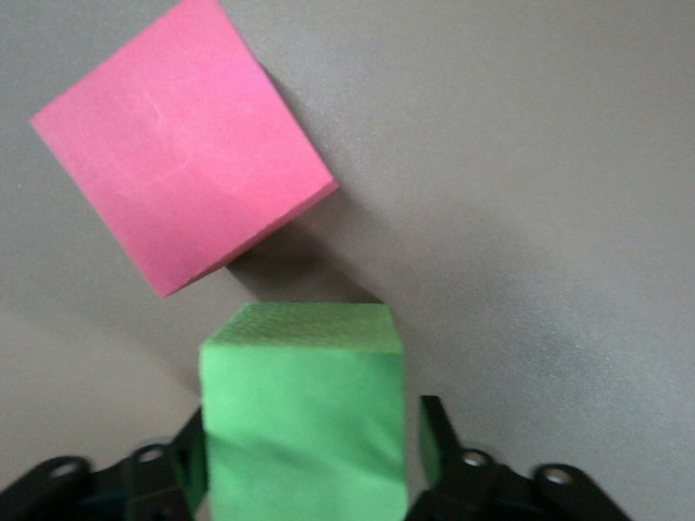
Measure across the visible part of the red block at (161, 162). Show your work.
Real span ≈ 5.8 cm
Edge pixels: (96, 209), (273, 85)
Span in the image = √((273 - 96)² + (209 - 85)²) = 216 px
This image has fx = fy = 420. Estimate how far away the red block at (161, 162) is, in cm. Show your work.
Distance = focal length · real span / span in the image = 420 · 5.8 / 216 = 11.3 cm
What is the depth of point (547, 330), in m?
0.180
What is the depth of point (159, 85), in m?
0.108
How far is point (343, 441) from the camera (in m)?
0.121
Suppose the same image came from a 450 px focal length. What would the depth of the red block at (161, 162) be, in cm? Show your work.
Distance = focal length · real span / span in the image = 450 · 5.8 / 216 = 12.1 cm
